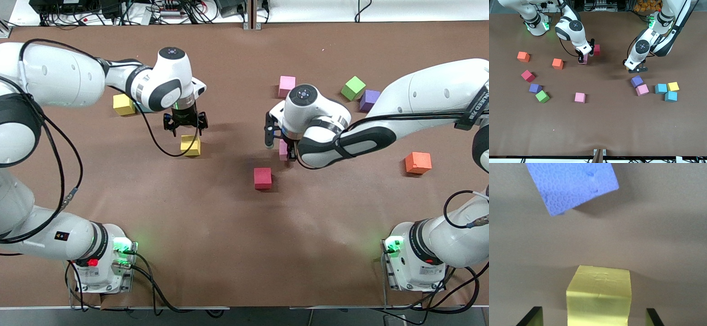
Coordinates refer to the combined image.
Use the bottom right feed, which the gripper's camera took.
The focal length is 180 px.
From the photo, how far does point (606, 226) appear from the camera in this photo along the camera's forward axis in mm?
200

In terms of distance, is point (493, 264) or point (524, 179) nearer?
point (524, 179)

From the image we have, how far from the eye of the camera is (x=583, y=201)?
0.440ft

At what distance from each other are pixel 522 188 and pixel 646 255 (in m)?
0.159

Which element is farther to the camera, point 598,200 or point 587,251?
point 587,251

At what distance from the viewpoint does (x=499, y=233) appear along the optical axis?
220 millimetres

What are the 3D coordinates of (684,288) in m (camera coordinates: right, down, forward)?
(0.108, 0.056, 0.211)

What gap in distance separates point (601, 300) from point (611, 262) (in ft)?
0.201

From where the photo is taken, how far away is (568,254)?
217 millimetres

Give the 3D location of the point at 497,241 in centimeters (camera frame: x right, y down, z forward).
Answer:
(-12.6, -0.4, 22.3)

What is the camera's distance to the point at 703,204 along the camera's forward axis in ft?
0.587

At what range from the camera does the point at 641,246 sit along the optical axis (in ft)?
0.661

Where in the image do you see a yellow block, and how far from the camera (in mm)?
(599, 309), 165 mm

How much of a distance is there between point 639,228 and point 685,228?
0.166ft

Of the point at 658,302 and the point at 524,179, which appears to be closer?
the point at 524,179

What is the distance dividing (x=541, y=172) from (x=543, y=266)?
128 mm

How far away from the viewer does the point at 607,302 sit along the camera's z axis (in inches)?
6.34

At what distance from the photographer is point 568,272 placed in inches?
8.83
